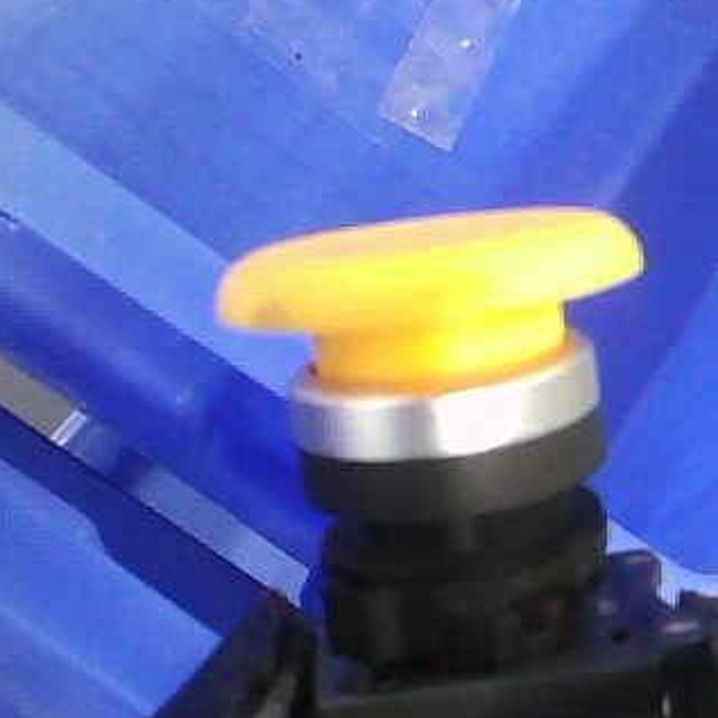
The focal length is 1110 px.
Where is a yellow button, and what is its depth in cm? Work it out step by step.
Location: (431, 302)
Edges: (244, 327), (626, 279)
Size in pixels = sqrt((626 - 244)^2 + (327 - 279)^2) = 385 px
Real size ≈ 3.6 cm
Distance = focal length * real size / size in pixels = 1110 * 3.6 / 385 = 10.4 cm
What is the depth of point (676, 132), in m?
0.43
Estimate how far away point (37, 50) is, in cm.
36.1
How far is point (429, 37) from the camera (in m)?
0.41
